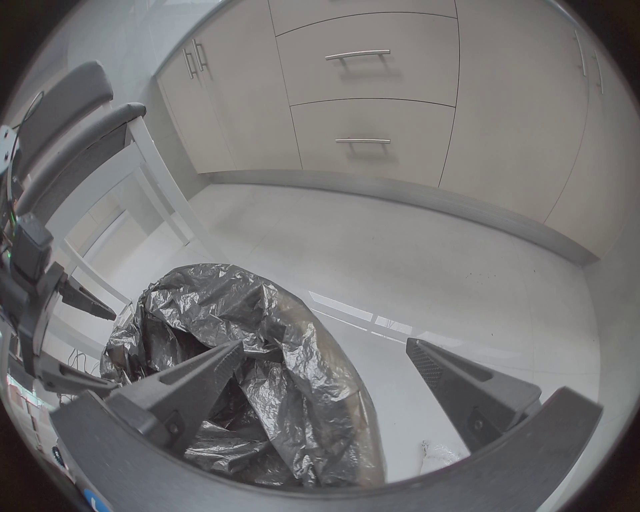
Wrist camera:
> Which has the larger distance to the camera, the surface at (x=182, y=224) or the surface at (x=458, y=133)?
The surface at (x=182, y=224).
> What's the range from the camera to the surface at (x=421, y=289) (centimetres)?
35.0cm.
> The surface at (x=472, y=210) — depth (centimetres)?
43.3cm.
> Please compute the straight-line distance between the surface at (x=421, y=289) and the surface at (x=441, y=131). Measure in centimetres.
37.9cm.
> What's the camera depth reading for the surface at (x=223, y=283) (centimetres)?
9.8cm.
> What's the depth of the surface at (x=441, y=131) in this frame (centimetres)?
30.4cm.
> I'd like to know the distance between the surface at (x=458, y=133) and the surface at (x=472, y=210). Measure in centimetres.
26.0cm.
> What's the 3D distance the surface at (x=223, y=283) to the surface at (x=421, y=365) (centimetres)?
12.2cm.
